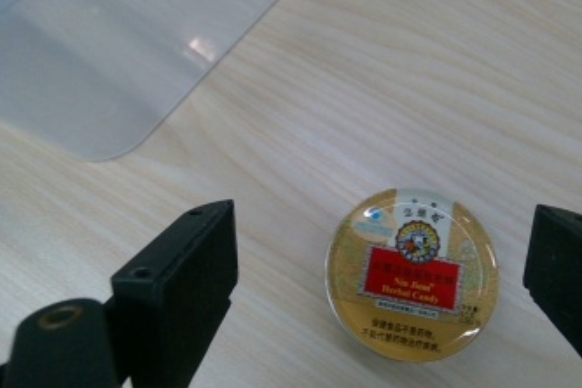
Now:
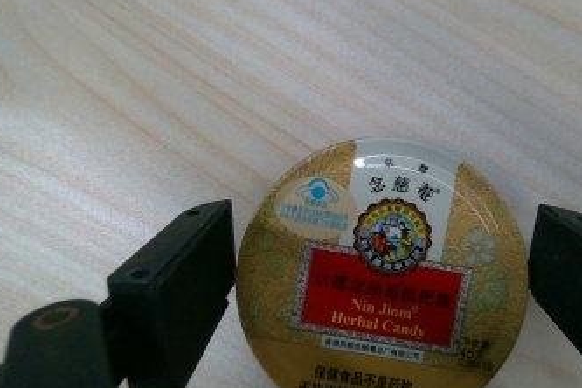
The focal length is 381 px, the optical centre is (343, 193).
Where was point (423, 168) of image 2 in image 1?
[434, 205]
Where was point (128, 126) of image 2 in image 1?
[254, 183]
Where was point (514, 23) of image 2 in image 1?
[481, 134]
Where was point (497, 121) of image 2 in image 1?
[475, 188]
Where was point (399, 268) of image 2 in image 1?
[421, 260]
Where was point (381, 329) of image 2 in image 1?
[412, 297]
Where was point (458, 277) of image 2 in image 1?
[456, 267]
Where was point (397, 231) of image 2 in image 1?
[420, 239]
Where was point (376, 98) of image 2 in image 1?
[403, 173]
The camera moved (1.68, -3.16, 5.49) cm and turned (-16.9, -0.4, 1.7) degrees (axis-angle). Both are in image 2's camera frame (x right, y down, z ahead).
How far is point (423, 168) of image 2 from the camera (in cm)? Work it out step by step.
Same point in image 1: (434, 205)
Lens distortion: small
With the camera's turn undone = (434, 205) rotated by (16.9, 0.4, -1.7) degrees = (439, 87)
Parallax in y = 87 - 168 = -81 px
Pixels from centre = 87 - 193 = -106 px
Depth = (focal length * move down - pixels from centre * move ahead) / parallax = (381 * (-3.16) - (-106) * 5.49) / (-81) = (-1203.96 - (-581.94)) / (-81) = -622.02 / (-81) = 7.7 cm
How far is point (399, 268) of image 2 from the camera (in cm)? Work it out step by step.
Same point in image 1: (421, 260)
Lens distortion: small
With the camera's turn undone = (421, 260) rotated by (16.9, 0.4, -1.7) degrees = (424, 144)
Parallax in y = 144 - 268 = -124 px
Pixels from centre = 144 - 193 = -49 px
Depth = (focal length * move down - pixels from centre * move ahead) / parallax = (381 * (-3.16) - (-49) * 5.49) / (-124) = (-1203.96 - (-269.01)) / (-124) = -934.95 / (-124) = 7.5 cm
